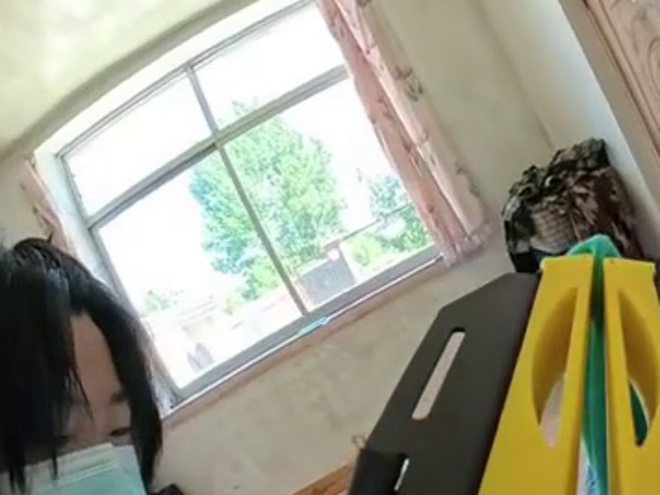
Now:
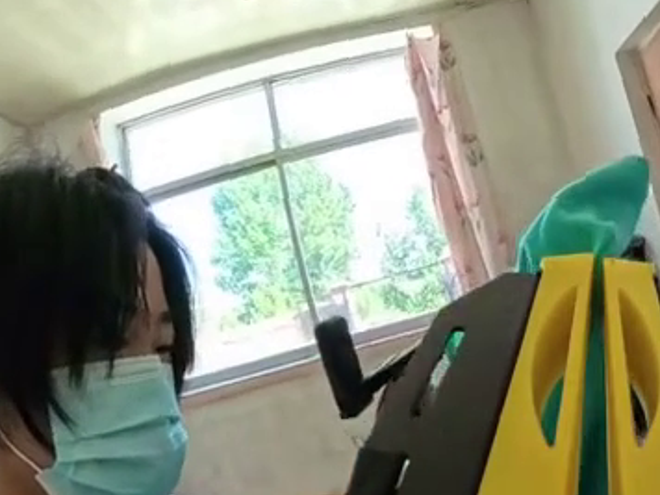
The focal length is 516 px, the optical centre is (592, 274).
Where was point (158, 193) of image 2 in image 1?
[111, 210]
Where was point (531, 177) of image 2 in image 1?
[476, 96]
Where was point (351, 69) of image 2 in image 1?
[267, 31]
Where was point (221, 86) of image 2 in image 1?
[144, 84]
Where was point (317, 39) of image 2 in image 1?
[226, 10]
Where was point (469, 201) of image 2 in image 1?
[417, 137]
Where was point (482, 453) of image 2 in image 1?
on the gripper
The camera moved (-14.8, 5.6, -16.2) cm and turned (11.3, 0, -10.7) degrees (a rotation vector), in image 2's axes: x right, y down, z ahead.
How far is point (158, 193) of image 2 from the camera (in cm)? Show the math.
In image 1: (111, 210)
Lens distortion: too large to triangulate
Depth ~ 279.6 cm
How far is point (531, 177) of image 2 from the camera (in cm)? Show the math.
In image 1: (476, 96)
Lens distortion: too large to triangulate
Depth ~ 336.3 cm
